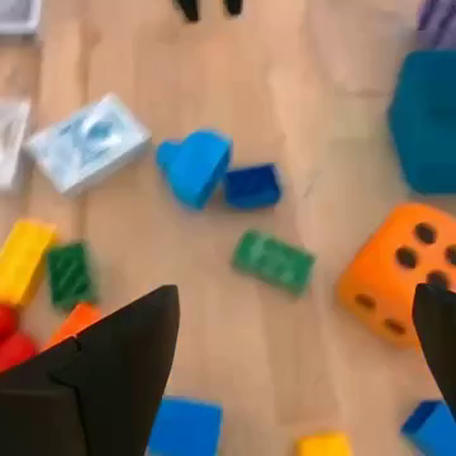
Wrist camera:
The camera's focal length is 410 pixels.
> If the picture were rotated 90 degrees clockwise, would the blue brick @ [193, 160] appear above or below the green brick @ [269, 259]?
1) below
2) above
2)
> Which direction, left or right, should a viewer glance to move from the blue brick @ [193, 160] over to the green brick @ [269, 259] in this picture?
1) right
2) left
1)
> Suppose a haze effect is added that grows stronger toward the bottom of the picture; which of the blue brick @ [193, 160] or the green brick @ [269, 259] looks hazier?
1) the blue brick
2) the green brick
2)
